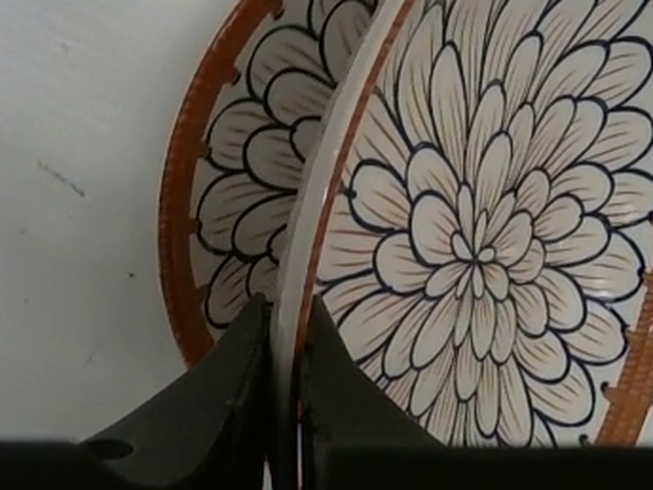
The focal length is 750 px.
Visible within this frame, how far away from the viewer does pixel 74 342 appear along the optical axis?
240 millimetres

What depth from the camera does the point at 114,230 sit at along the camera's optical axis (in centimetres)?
23.0

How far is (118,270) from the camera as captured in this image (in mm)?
235

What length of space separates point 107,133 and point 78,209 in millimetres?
25

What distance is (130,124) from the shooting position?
0.723 ft

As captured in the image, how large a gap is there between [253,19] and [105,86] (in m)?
0.05

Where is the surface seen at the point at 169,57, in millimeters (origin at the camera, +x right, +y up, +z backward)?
(-46, 55, -217)

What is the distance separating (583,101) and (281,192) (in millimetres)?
99

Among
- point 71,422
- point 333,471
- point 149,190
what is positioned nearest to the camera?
point 333,471

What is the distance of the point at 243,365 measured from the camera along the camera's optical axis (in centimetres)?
10.6

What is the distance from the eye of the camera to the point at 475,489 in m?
0.03

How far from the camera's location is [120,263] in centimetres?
23.5

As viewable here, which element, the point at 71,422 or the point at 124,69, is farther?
the point at 71,422

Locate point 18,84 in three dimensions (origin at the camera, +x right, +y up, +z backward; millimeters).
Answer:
(-87, 45, -207)

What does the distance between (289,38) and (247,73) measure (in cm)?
1.5

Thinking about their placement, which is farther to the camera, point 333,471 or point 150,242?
point 150,242

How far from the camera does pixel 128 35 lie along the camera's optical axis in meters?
0.21

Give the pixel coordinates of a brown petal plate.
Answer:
[509, 183]
